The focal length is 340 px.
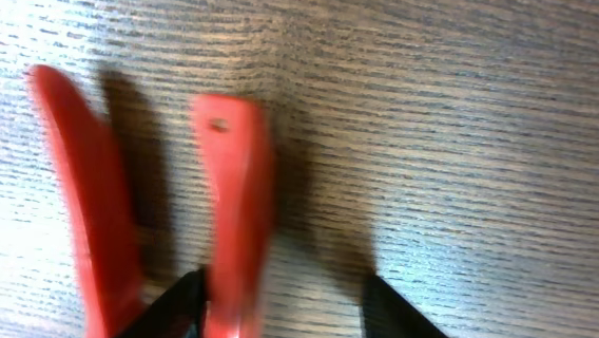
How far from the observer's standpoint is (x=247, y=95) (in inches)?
3.05

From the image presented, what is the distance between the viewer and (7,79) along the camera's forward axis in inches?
2.95

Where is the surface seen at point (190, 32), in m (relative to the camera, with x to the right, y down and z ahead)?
(-0.024, -0.029, 0.072)

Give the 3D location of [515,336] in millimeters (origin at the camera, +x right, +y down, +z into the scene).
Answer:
(65, 50, 106)

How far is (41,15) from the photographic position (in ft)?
0.230

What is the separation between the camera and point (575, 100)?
8.0 cm

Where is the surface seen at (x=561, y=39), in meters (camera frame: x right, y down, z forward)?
(0.056, -0.028, 0.075)

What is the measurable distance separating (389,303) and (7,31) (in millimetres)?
102

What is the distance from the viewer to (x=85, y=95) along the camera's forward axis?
76 millimetres

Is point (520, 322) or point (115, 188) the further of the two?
point (520, 322)

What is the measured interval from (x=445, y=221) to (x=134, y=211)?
81mm

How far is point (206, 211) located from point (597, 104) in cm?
9.6

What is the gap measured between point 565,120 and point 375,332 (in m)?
0.066

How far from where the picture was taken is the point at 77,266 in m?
0.093

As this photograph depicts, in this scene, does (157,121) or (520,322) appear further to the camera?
(520,322)

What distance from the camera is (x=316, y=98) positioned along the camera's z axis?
7.8 cm

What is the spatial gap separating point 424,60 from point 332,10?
0.075ft

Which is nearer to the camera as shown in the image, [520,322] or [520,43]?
[520,43]

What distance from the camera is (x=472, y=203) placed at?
89 mm

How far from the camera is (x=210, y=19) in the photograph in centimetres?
7.1
